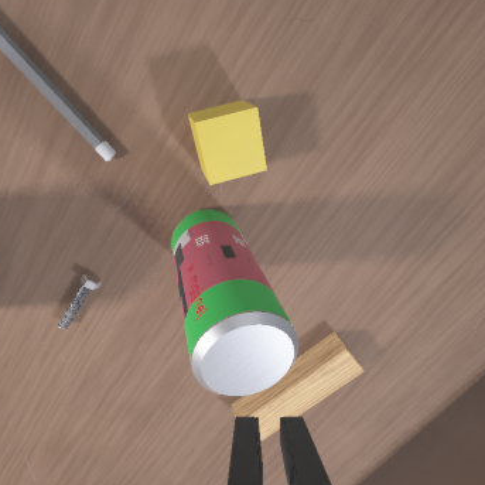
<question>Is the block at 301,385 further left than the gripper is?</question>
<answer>Nope</answer>
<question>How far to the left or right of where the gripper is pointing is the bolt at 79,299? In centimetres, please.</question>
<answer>Just about 13.1 centimetres to the left.</answer>
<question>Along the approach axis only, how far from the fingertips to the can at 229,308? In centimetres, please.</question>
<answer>About 3.7 centimetres along the axis.</answer>
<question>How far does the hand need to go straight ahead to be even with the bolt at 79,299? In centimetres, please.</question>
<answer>The bolt at 79,299: 14.4 centimetres.</answer>
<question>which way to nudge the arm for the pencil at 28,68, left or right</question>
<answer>left</answer>
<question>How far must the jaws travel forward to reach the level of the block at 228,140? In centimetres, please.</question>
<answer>Around 9.5 centimetres to go.</answer>
